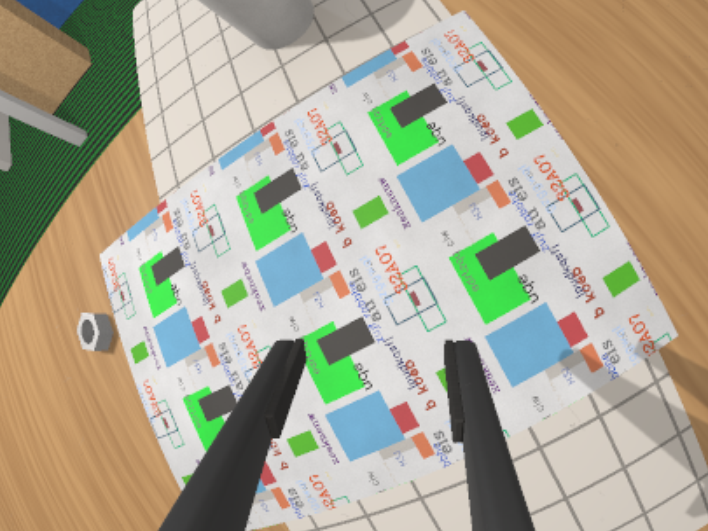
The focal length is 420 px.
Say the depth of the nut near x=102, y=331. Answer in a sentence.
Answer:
The z-distance from the camera to the nut near x=102, y=331 is 25.7 cm.
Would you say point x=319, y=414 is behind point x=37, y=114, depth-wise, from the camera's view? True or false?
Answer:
False
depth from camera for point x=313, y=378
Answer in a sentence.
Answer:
In camera coordinates, point x=313, y=378 has a depth of 21.4 cm.
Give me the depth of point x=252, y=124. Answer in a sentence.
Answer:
The estimated depth of point x=252, y=124 from the camera is 24.2 cm.
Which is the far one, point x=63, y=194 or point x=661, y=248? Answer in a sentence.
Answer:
Comparing point x=661, y=248 and point x=63, y=194, the more distant object is point x=63, y=194.
